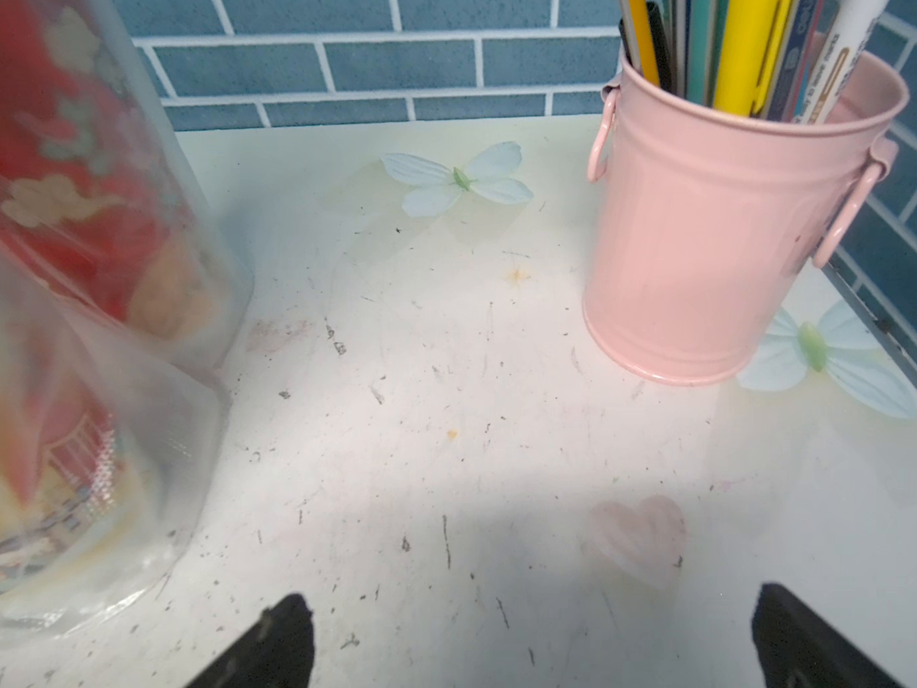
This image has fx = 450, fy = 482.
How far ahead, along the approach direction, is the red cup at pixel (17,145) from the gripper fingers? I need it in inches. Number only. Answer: 3.3
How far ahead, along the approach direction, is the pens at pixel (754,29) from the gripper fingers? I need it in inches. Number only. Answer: 3.4
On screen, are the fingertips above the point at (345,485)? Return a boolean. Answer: false
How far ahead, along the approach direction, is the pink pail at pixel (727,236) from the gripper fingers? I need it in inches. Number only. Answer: 3.8
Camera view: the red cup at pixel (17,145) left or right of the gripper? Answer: left
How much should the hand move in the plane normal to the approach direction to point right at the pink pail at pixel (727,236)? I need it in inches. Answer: right 2.8 and up 2.0
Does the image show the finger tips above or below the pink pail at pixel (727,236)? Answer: below
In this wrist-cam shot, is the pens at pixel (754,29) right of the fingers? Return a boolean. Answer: true
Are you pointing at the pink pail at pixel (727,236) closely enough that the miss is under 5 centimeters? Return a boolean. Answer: false
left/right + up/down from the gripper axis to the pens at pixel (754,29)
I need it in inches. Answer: right 2.5 and up 4.2
